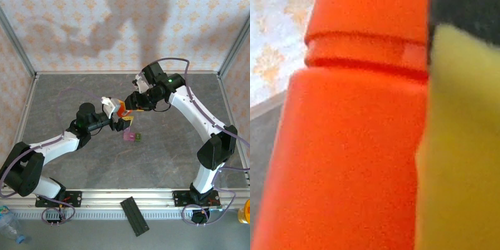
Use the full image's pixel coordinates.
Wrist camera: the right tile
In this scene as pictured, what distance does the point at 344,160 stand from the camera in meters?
0.07

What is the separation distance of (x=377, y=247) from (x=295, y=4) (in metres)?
0.68

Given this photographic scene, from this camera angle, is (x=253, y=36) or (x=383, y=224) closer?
(x=383, y=224)

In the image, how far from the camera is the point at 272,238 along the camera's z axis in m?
0.07

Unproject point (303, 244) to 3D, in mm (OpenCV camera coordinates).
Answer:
(-10, 17, 69)

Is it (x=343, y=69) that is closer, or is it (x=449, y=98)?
(x=449, y=98)

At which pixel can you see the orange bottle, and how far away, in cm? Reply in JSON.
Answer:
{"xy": [334, 236], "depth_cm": 6.7}

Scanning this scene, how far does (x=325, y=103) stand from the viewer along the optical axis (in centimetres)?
7.1

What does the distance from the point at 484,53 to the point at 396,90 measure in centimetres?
2.5

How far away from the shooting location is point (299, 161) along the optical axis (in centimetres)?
7.2

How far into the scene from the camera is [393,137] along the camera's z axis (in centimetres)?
6.7

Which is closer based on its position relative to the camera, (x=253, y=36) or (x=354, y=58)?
(x=354, y=58)

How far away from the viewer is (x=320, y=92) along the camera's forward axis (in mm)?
73

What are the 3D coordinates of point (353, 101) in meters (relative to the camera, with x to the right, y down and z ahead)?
(-0.003, -0.003, 0.069)

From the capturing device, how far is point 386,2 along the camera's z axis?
0.07m

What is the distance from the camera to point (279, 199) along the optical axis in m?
0.07

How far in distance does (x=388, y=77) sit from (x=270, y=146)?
0.52 metres

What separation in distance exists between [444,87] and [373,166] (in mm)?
24
